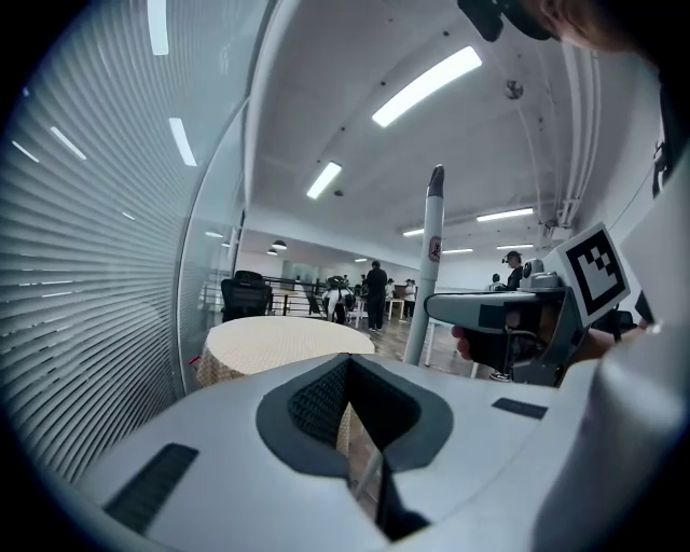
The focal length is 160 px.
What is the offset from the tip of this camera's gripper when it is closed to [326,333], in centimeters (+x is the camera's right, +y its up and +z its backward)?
(-15.6, -35.8, -98.5)

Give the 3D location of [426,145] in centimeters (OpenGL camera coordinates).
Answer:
(141.9, 233.9, -230.6)

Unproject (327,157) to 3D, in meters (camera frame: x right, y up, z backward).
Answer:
(-0.418, 2.433, -2.954)

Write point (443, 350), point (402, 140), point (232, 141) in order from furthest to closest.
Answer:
point (443, 350) > point (402, 140) > point (232, 141)

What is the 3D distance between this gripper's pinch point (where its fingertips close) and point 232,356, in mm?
739

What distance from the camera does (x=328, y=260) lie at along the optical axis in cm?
559.6

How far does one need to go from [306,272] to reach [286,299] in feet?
6.241

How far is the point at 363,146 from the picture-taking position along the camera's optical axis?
2590mm

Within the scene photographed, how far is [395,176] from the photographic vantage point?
3.291 meters

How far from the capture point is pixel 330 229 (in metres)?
4.642

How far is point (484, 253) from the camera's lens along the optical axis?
507.7cm

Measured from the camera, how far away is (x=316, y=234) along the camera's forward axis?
14.558ft

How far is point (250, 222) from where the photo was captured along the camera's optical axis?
349.7 centimetres

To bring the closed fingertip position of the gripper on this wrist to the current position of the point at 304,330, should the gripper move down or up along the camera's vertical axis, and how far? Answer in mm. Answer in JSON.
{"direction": "down", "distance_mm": 341}

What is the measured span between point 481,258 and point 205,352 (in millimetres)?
7355

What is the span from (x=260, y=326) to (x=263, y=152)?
344.3 cm

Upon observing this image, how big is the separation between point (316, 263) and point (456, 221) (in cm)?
487.1

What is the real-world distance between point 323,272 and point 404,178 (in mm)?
3752

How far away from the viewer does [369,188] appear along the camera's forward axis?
382.8 centimetres

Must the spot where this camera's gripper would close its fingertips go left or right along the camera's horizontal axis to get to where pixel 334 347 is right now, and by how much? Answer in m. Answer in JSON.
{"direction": "left", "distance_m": 0.079}

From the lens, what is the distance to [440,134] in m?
2.009

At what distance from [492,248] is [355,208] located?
5.313m

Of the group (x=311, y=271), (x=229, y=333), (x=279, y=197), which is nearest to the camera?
(x=229, y=333)

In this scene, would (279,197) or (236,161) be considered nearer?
(236,161)

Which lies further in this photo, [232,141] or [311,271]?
[311,271]

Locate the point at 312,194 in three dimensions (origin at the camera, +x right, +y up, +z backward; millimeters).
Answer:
(-721, 1648, -3108)

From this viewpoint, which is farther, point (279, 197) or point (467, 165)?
point (279, 197)
